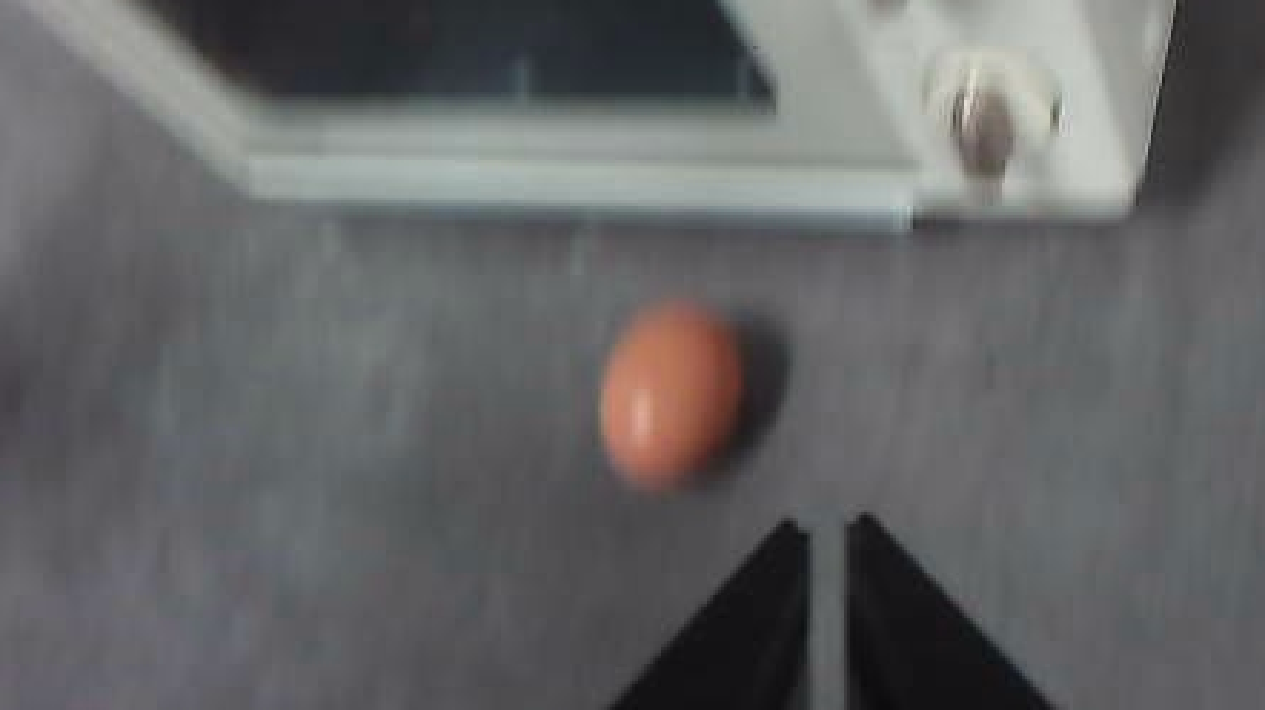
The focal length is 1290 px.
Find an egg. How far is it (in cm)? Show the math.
Position in the image: (673, 365)
Opposite edges: (671, 304), (671, 488)
Size in pixels = 488 - 304 = 184 px
Physical size ≈ 5.8 cm
Depth = focal length · physical size / size in pixels = 1290 · 5.8 / 184 = 40.7 cm
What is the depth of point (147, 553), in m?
0.464
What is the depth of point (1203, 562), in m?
0.338
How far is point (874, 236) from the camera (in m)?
0.437
